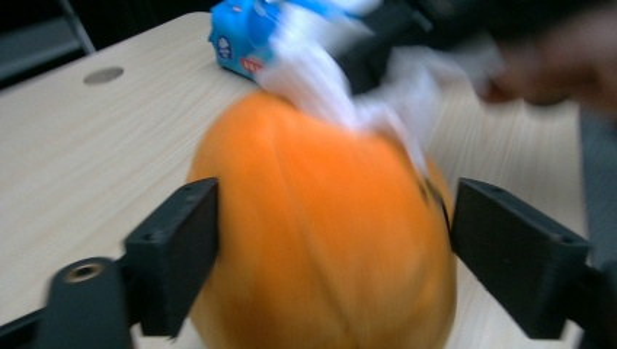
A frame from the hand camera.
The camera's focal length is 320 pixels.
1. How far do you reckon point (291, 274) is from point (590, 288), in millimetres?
around 67 millimetres
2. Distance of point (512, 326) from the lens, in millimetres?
around 158 millimetres
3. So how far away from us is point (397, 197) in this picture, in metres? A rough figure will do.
around 0.10 metres
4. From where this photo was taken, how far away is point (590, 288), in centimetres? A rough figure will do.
around 6 centimetres
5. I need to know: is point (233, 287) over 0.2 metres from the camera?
no
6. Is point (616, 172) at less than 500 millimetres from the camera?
no
